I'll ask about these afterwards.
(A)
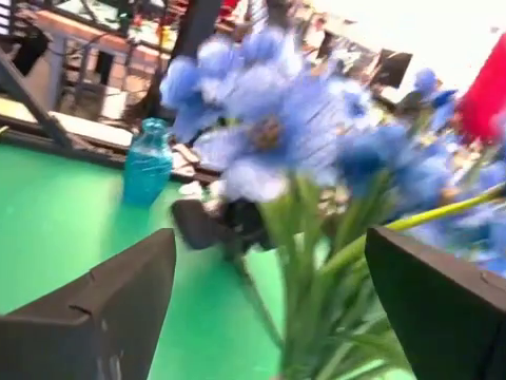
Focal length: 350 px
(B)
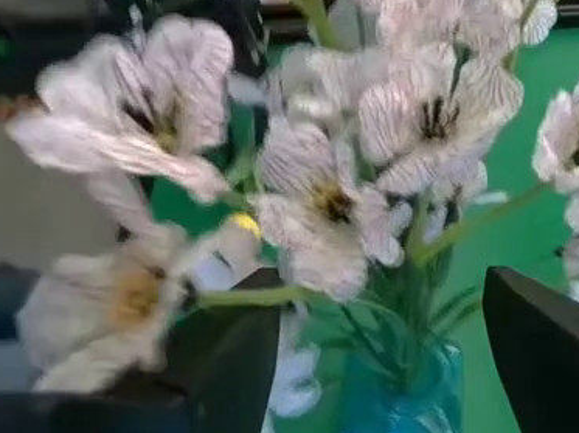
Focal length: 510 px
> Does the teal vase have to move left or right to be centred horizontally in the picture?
left
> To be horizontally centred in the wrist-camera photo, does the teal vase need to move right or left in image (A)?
right
